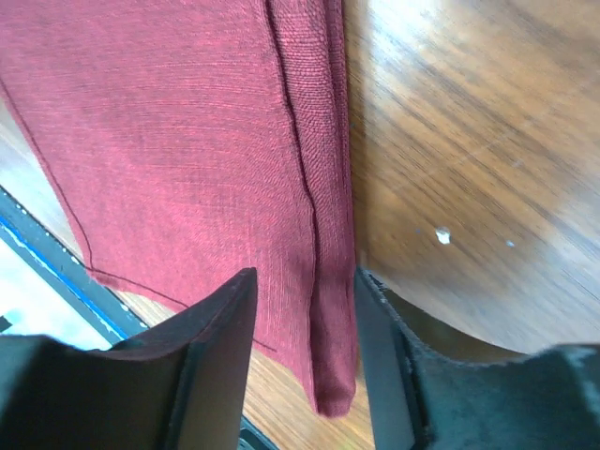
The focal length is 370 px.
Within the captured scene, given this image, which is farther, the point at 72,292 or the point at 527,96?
the point at 72,292

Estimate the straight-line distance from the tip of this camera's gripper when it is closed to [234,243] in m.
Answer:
0.052

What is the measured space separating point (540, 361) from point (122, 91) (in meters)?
0.193

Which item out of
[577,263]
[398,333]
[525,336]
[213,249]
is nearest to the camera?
[398,333]

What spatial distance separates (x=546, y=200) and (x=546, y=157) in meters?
0.013

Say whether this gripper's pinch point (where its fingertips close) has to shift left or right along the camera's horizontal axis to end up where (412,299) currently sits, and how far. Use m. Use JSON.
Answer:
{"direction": "right", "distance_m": 0.045}

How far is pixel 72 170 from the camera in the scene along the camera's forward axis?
24.7 centimetres

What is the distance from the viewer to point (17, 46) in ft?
0.653

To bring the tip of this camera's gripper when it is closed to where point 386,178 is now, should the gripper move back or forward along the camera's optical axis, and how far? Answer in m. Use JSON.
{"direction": "back", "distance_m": 0.021}

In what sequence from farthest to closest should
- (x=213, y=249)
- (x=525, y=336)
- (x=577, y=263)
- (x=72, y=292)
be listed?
(x=72, y=292), (x=213, y=249), (x=525, y=336), (x=577, y=263)

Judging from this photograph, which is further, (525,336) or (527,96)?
(525,336)

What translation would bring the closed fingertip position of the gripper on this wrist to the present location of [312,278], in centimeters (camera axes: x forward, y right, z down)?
(1.1, 0.4, 0.3)

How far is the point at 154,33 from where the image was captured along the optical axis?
144mm

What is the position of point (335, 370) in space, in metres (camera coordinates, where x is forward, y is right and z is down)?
(0.184, 0.014, 0.070)

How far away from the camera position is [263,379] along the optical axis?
0.271 metres

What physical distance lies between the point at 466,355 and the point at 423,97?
75 mm

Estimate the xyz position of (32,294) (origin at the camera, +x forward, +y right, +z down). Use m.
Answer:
(0.497, -0.375, 0.087)

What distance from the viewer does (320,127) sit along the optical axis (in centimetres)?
12.3

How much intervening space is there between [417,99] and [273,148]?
5.6cm

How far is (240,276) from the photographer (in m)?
0.134

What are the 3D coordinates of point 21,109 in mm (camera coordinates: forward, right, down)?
(241, -190, -81)

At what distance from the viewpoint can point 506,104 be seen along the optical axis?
0.098 meters

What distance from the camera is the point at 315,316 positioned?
172mm

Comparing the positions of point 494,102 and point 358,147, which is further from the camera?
point 358,147

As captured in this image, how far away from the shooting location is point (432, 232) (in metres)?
0.131

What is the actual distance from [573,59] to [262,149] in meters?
0.100

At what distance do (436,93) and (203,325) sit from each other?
89 millimetres
